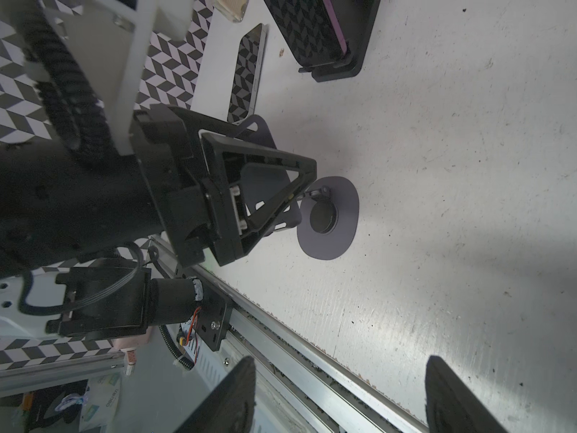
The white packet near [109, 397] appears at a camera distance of 605 millimeters.
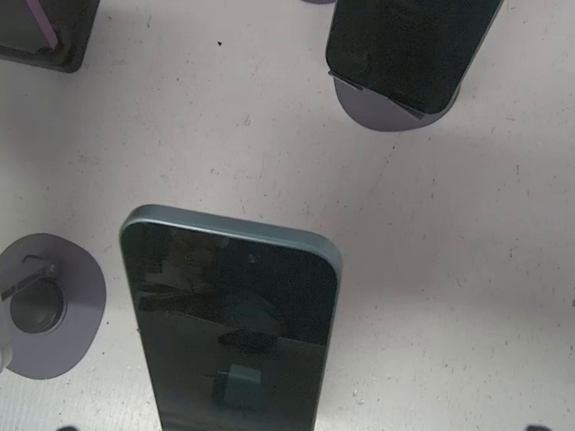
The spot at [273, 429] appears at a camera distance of 192 millimeters.
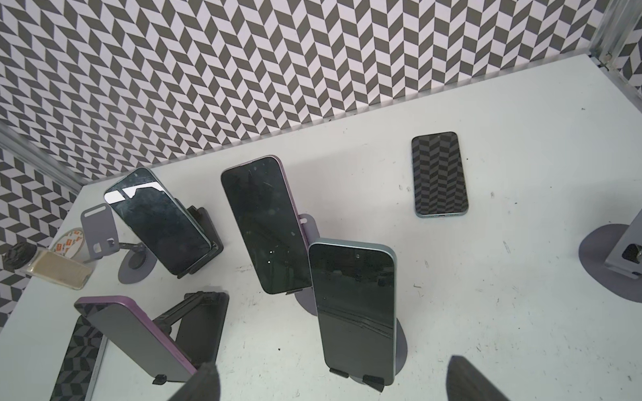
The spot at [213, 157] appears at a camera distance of 599 millimeters.
